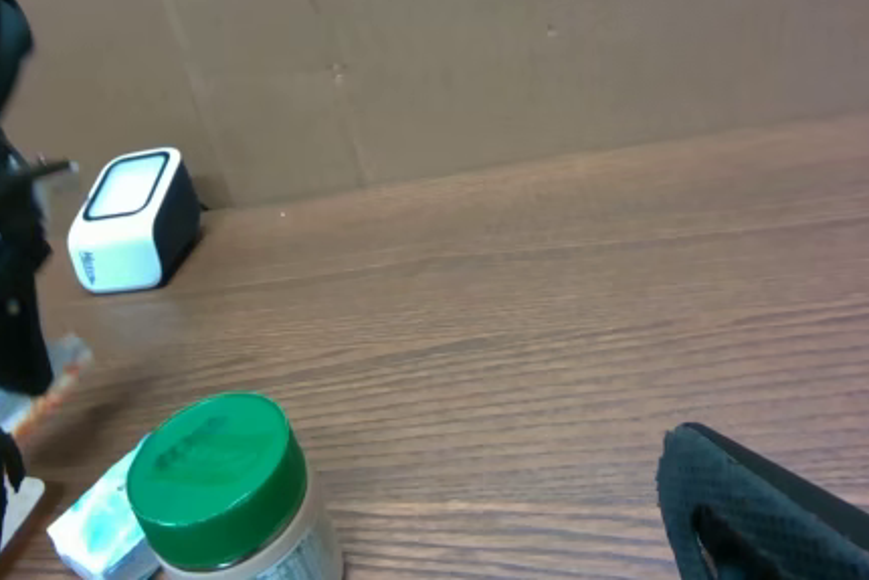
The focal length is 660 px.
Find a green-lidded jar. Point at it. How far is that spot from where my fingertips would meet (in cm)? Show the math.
Where the fingertips would meet: at (346, 454), depth ≈ 9.5 cm
Green-lidded jar: at (225, 502), depth ≈ 22.7 cm
Ahead = object depth - fingertip depth = 22.7 - 9.5 = 13.2 cm
Right of the fingertips ≈ -4.2 cm
Down from the fingertips ≈ 6.6 cm
Distance = sqrt(ahead^2 + right^2 + down^2) = sqrt(13.2^2 + (-4.2)^2 + 6.6^2) = 15.3 cm
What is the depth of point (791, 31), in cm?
51.9
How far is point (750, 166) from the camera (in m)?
0.51
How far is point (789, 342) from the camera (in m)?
0.34
